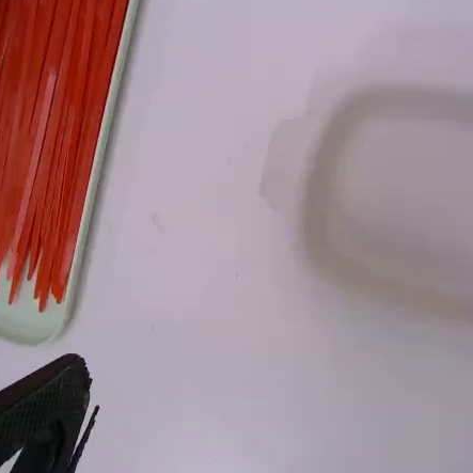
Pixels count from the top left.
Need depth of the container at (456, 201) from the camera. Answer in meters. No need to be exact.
0.28 meters
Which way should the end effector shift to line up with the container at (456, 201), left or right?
right
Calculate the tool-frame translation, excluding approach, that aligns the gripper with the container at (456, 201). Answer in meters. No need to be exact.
right: 0.11 meters; down: 0.04 meters
